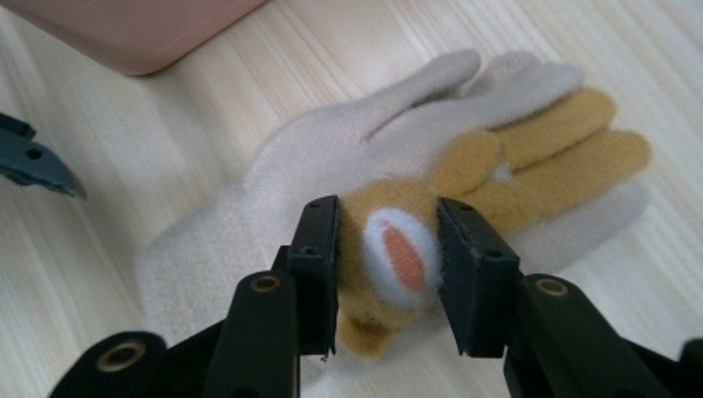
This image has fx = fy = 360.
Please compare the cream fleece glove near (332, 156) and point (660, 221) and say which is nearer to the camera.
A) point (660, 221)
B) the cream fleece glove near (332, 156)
B) the cream fleece glove near (332, 156)
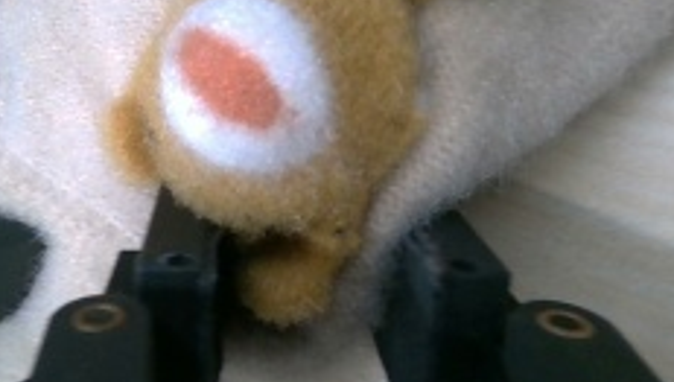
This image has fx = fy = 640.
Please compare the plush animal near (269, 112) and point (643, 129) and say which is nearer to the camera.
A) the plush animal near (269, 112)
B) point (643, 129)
A) the plush animal near (269, 112)
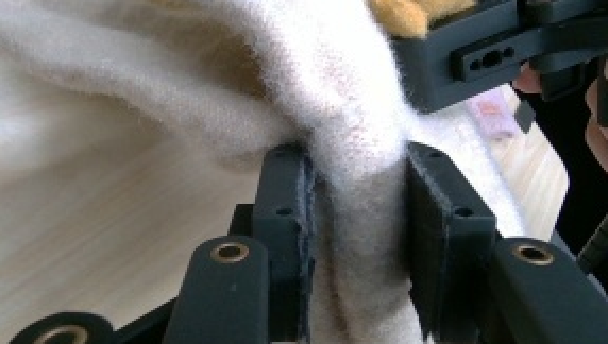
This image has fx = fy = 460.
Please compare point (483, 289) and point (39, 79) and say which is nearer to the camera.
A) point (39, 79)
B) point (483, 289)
B) point (483, 289)
